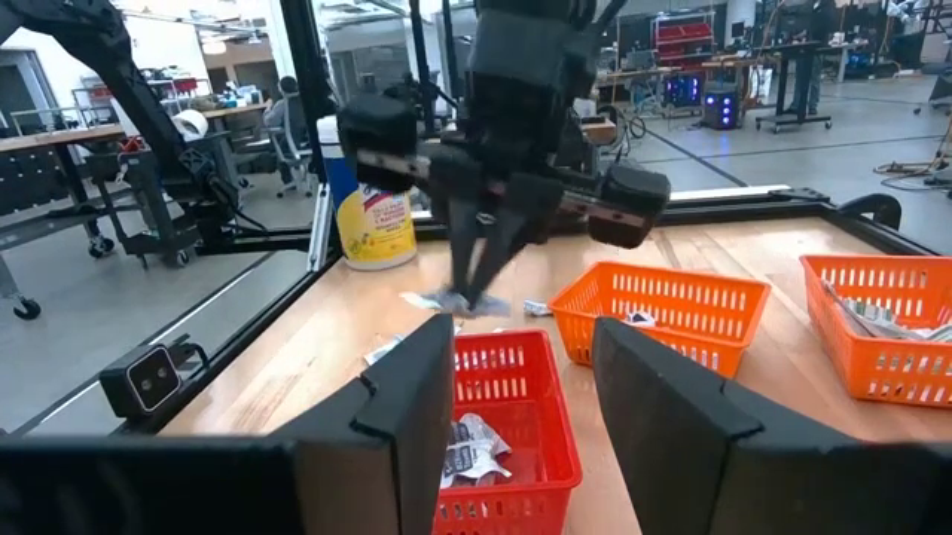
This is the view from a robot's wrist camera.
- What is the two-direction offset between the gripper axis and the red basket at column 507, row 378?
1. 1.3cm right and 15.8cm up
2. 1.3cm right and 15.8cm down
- 2
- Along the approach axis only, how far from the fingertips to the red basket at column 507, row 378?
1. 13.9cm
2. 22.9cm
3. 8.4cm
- 2
